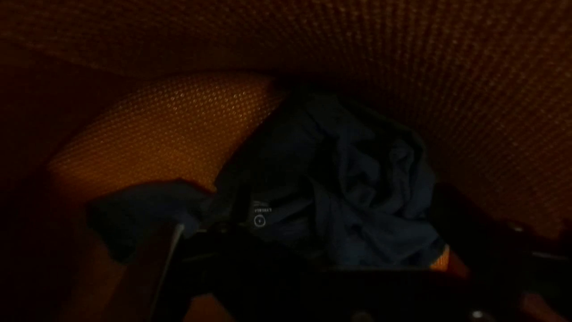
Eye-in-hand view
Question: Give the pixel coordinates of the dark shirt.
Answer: (380, 233)

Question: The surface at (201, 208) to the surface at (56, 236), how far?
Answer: 131 mm.

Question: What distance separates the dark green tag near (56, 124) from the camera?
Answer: Not in frame.

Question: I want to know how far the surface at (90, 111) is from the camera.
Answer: 261 mm.

